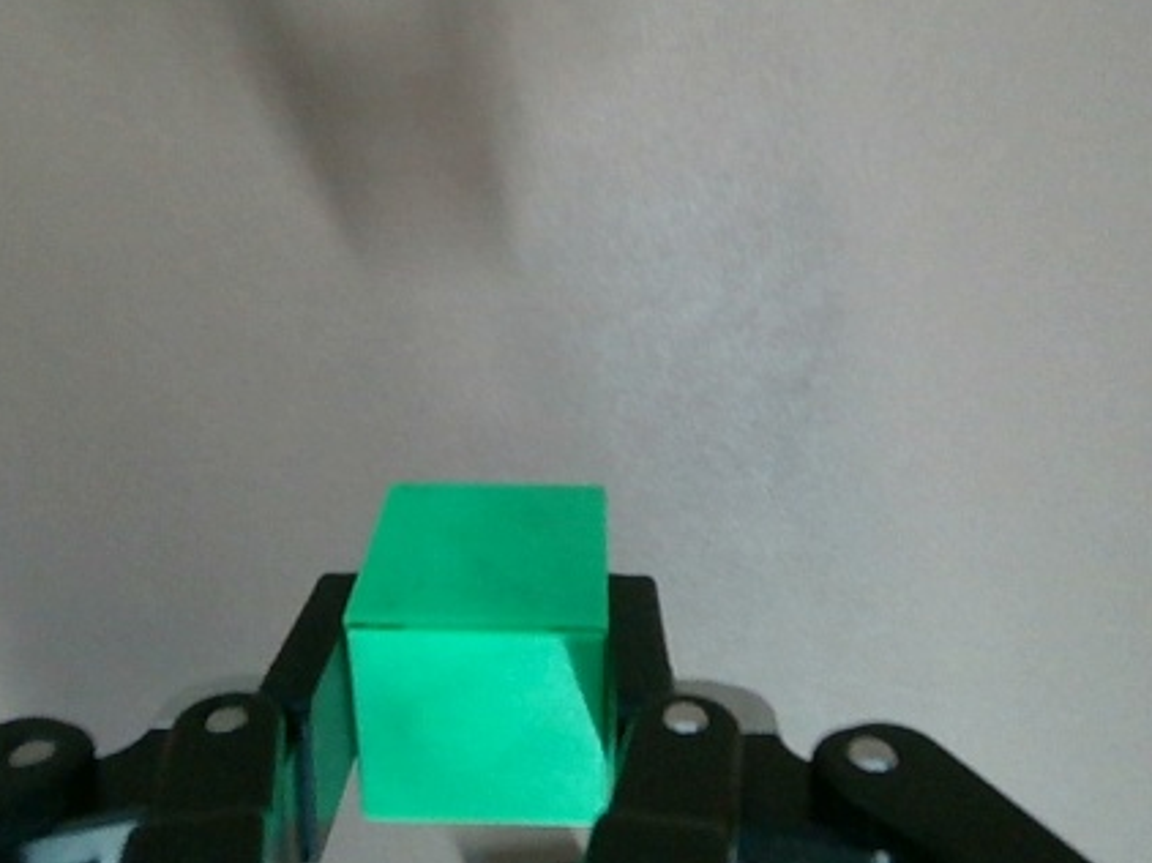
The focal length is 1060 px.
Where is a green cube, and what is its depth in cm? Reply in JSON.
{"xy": [479, 604], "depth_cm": 13.7}
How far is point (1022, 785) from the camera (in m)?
0.312
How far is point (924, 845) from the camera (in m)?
0.095
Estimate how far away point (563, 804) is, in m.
0.139
